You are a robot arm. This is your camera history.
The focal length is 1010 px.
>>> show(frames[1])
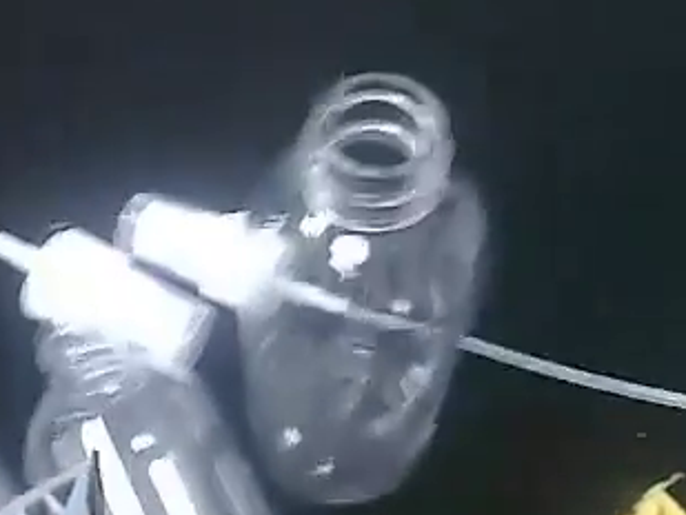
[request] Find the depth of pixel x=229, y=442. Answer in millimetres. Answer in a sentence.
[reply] That's 236 millimetres.
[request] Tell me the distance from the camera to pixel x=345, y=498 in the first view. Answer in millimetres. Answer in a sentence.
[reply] I'd say 241 millimetres.
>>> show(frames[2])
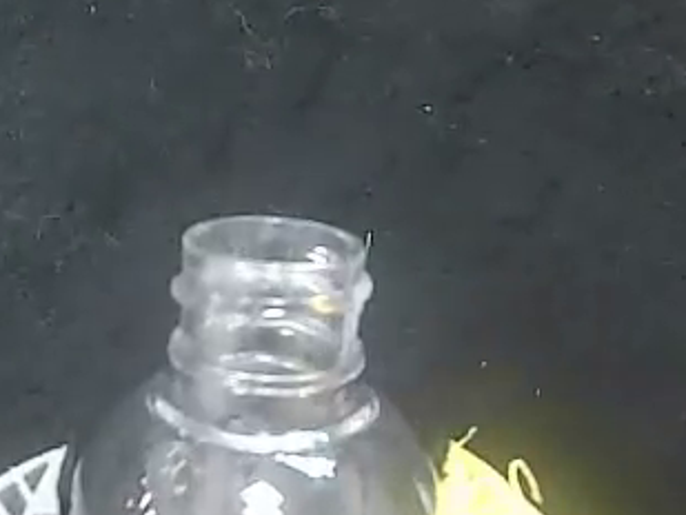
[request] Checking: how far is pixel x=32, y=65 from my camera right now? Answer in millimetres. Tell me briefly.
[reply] 207 millimetres, roughly.
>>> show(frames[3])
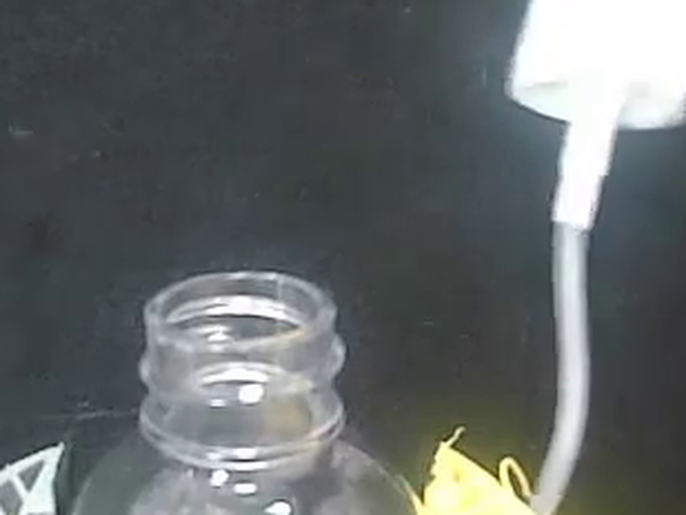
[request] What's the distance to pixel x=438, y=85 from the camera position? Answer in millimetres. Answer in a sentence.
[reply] It's about 160 millimetres away.
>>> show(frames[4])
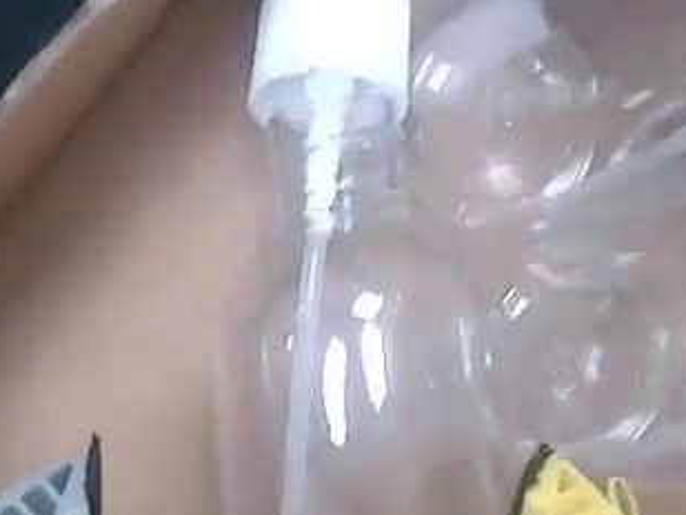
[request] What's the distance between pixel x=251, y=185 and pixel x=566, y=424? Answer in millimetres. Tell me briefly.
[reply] About 66 millimetres, straight-line.
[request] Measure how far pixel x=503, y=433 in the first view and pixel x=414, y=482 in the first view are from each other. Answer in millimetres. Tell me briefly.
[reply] roughly 26 millimetres
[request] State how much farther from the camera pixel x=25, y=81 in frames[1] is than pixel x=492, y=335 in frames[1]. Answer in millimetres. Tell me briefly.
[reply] by 53 millimetres
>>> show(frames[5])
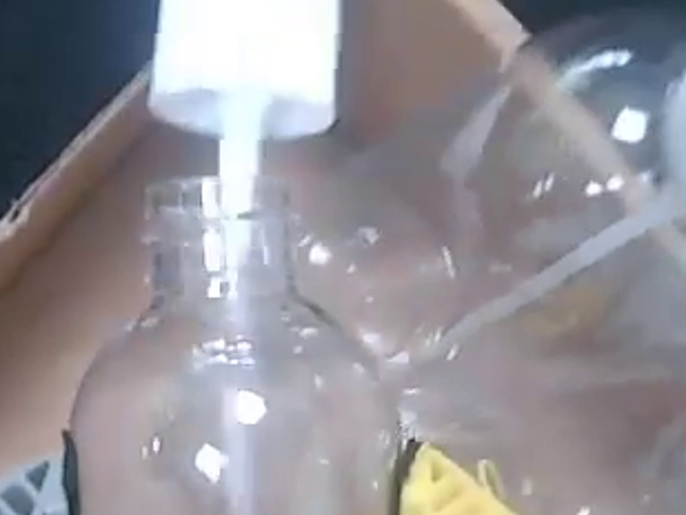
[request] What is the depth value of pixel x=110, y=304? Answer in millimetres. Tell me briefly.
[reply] Around 178 millimetres.
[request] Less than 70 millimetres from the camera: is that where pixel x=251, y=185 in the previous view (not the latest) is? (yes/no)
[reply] no
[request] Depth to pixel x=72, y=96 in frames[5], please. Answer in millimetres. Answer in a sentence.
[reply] I'd say 181 millimetres.
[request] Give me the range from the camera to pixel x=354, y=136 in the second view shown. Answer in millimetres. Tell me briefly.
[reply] Around 203 millimetres.
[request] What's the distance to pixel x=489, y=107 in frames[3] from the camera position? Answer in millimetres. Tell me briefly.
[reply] Close to 161 millimetres.
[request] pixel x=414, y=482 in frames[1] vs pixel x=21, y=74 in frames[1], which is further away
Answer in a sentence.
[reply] The farther one is pixel x=21, y=74 in frames[1].
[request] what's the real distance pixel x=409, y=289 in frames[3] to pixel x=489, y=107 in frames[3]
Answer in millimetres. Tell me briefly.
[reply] Estimated: 30 millimetres.
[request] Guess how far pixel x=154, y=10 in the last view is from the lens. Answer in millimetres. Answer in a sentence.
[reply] Its depth is about 189 millimetres.
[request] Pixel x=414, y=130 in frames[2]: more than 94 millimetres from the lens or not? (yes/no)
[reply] yes
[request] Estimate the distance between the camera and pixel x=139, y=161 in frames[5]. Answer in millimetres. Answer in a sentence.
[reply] The depth is 184 millimetres.
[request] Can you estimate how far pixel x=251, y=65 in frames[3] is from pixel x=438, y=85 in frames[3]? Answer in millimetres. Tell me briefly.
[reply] Straight line: 29 millimetres.
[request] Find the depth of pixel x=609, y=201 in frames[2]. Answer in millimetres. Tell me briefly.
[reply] Close to 201 millimetres.
